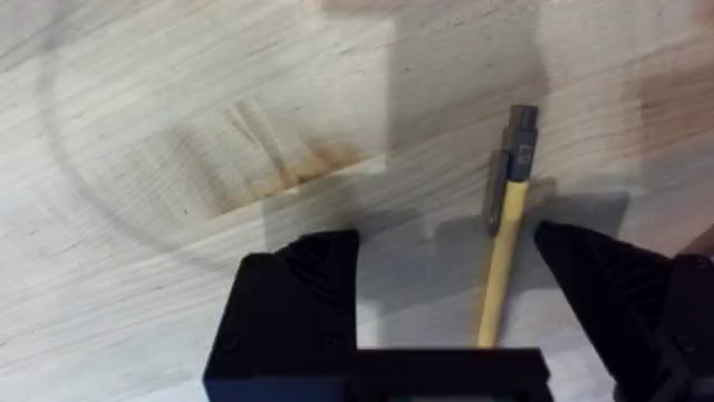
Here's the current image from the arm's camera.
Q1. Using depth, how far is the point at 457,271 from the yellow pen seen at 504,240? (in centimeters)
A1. 3.1 centimeters

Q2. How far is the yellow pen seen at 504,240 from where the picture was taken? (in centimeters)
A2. 20.1 centimeters

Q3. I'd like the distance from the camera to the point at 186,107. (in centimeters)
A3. 17.6 centimeters

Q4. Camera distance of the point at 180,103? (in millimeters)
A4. 174 millimeters

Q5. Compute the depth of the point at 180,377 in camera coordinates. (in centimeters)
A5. 24.3 centimeters

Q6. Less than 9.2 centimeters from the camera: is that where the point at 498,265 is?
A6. no

